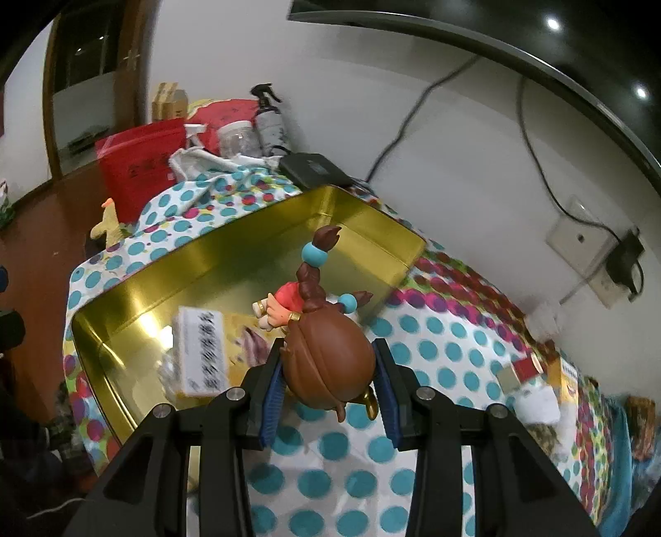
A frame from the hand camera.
Measured from the camera, point (307,86) is 41 centimeters away.
Relative to point (343,353), point (227,371) is further back by 4 centimeters.
In this image, the depth of point (285,182) is roughly 40 centimeters.
The depth at point (430,366) is 23 centimeters.
